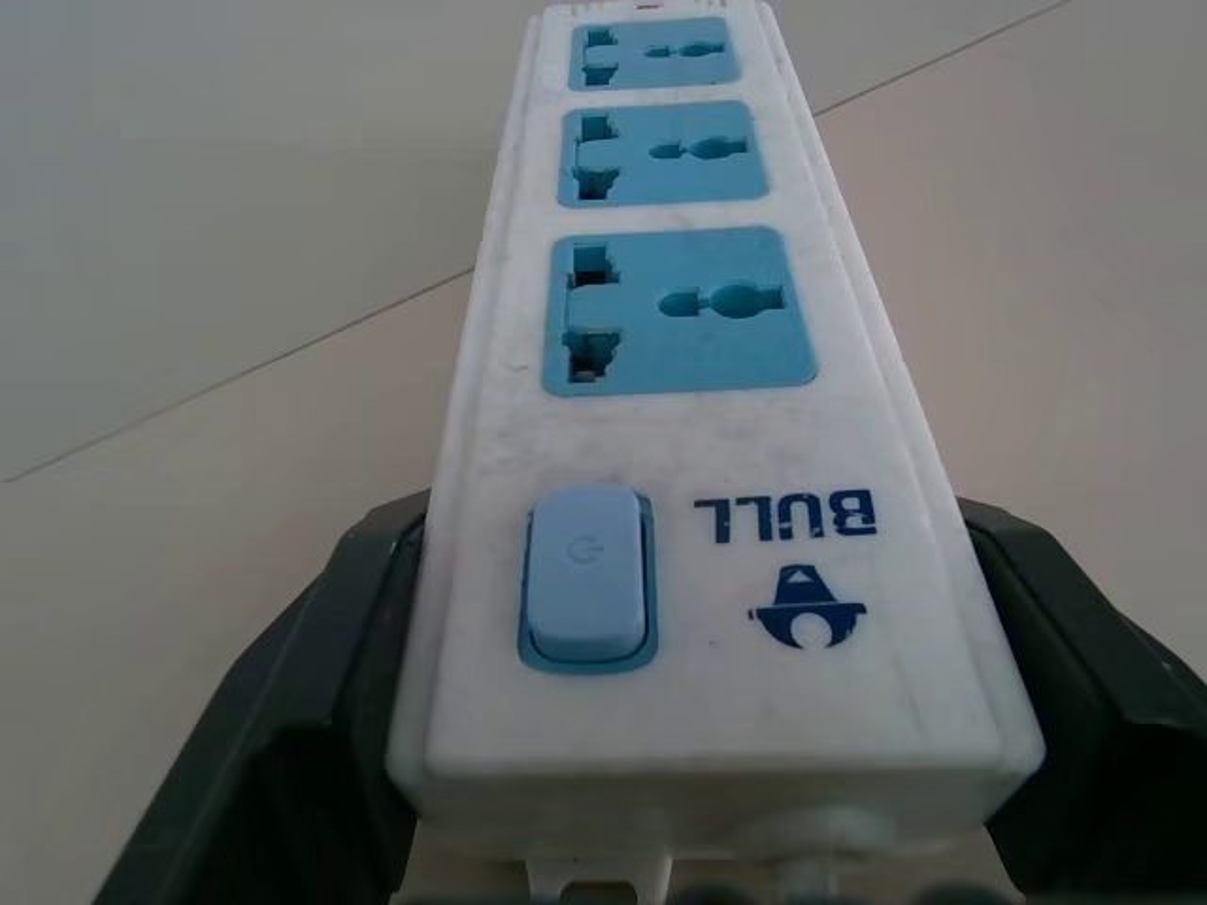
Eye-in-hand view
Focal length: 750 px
From where this photo was taken, how far away is the pale blue switch button? Roughly is fine. Tell me briefly.
Answer: The pale blue switch button lies at roughly 6 cm from the camera.
From where this photo was taken, how far away is the power strip? Roughly is fine. Tell me briefly.
Answer: The power strip lies at roughly 6 cm from the camera.
How wide must the gripper open to fit around the pale blue switch button? Roughly is fine. Tell me briefly.
Answer: Side to side, the width of the pale blue switch button is about 1 cm.
